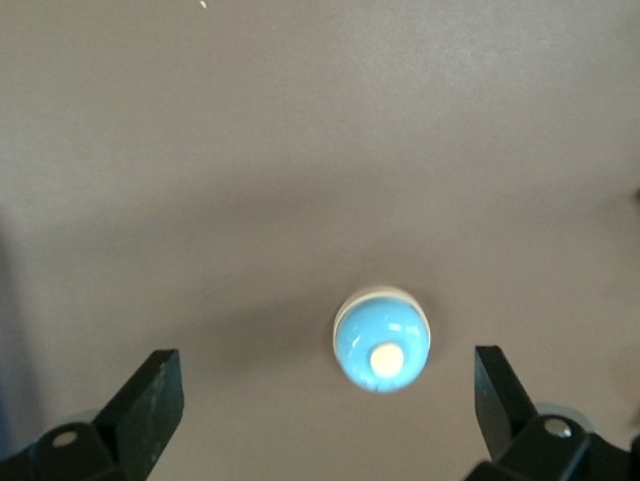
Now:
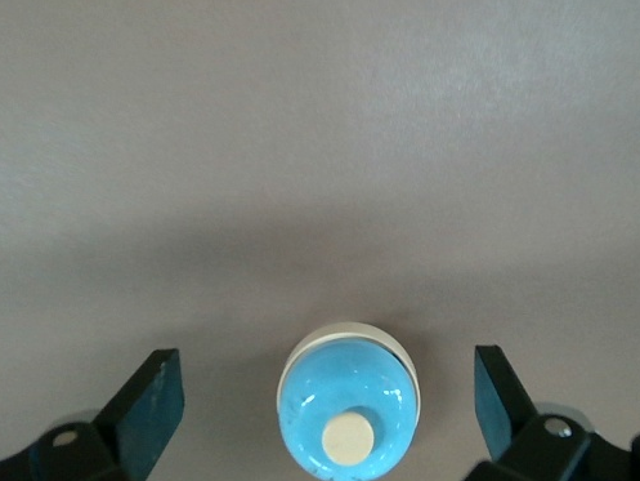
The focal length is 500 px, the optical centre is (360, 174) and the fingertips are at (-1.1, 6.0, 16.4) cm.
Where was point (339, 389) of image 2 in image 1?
[376, 331]
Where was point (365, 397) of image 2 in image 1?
[394, 335]
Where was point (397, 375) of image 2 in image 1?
[413, 319]
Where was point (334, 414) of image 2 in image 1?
[375, 346]
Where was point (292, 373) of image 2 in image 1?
[344, 322]
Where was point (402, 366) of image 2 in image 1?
[416, 313]
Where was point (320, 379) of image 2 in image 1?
[363, 326]
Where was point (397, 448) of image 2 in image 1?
[417, 365]
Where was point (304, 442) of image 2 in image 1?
[357, 366]
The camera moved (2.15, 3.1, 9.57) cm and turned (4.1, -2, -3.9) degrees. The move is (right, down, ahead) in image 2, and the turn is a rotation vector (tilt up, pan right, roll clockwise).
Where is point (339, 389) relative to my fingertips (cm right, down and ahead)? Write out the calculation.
In image 1: (376, 331)
Lens distortion: small
With the camera's turn undone = (376, 331) rotated by (-4.1, 2, 3.9) degrees = (382, 373)
Disparity in x = 382 − 339 = 43 px
Pixels from centre = 382 − 360 = 22 px
Depth = (focal length × move right − pixels from centre × move ahead) / disparity = (500 × 2.15 − 22 × 9.57) / 43 = (1075 − 210.54) / 43 = 864.46 / 43 = 20.1 cm
Right of the camera = (x − centre x) × depth / focal length = (339 − 360) × 20.1 / 500 = -0.8 cm
Down from the camera = (y − centre y) × depth / focal length = (389 − 174) × 20.1 / 500 = 8.6 cm
Offset = (right, down, depth) − fingertips = (-0.8, 8.6, 20.1) − (-1.1, 6.0, 16.4) = (0.3, 2.6, 3.7) cm
Would closing now pinch that exact spot? no
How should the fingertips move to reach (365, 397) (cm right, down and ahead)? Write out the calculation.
In image 1: (394, 335)
Lens distortion: small
With the camera's turn undone = (394, 335) rotated by (-4.1, 2, 3.9) degrees = (400, 379)
Disparity in x = 400 − 365 = 35 px
Pixels from centre = 400 − 360 = 40 px
Depth = (focal length × move right − pixels from centre × move ahead) / disparity = (500 × 2.15 − 40 × 9.57) / 35 = (1075 − 382.8) / 35 = 692.2 / 35 = 19.8 cm
Right of the camera = (x − centre x) × depth / focal length = (365 − 360) × 19.8 / 500 = 0.2 cm
Down from the camera = (y − centre y) × depth / focal length = (397 − 174) × 19.8 / 500 = 8.8 cm
Offset = (right, down, depth) − fingertips = (0.2, 8.8, 19.8) − (-1.1, 6.0, 16.4) = (1.3, 2.8, 3.4) cm
Would closing now pinch that exact spot? no
